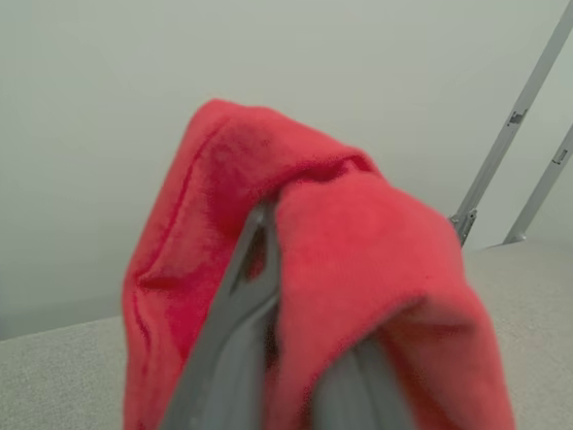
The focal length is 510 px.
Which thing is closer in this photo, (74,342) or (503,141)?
(74,342)

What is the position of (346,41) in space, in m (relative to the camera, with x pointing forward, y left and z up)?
(0.749, -0.090, 0.263)

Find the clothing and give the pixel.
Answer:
[347, 288]

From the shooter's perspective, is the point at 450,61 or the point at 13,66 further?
the point at 450,61

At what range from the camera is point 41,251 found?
2.245ft

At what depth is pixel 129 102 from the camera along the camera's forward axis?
2.037ft

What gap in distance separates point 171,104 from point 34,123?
16.5cm

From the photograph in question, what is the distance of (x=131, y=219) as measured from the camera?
0.733 meters

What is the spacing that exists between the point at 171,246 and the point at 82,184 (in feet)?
2.002

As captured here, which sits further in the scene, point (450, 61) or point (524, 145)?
point (524, 145)

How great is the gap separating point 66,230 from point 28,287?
105 millimetres

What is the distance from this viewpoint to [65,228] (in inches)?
26.83

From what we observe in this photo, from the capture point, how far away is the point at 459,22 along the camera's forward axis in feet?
2.811

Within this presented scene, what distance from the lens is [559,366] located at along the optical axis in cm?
56.4

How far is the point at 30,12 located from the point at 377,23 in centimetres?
48.6

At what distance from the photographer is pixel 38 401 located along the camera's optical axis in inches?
15.08

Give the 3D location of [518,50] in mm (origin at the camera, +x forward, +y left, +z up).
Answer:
(1010, -478, 341)

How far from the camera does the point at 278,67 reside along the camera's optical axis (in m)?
0.712
